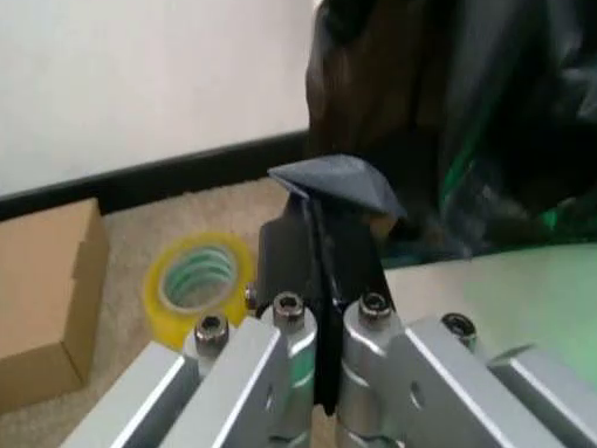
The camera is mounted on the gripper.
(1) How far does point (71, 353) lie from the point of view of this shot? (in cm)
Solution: Looks like 34.8 centimetres.
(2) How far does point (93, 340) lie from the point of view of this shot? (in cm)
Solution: Looks like 40.0 centimetres.
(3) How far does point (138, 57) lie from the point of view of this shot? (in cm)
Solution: Looks like 47.2 centimetres.
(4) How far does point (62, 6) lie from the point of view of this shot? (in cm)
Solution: Looks like 42.5 centimetres.
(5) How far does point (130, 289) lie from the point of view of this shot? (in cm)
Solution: Looks like 45.5 centimetres.
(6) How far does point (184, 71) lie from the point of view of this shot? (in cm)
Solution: Looks like 49.4 centimetres.
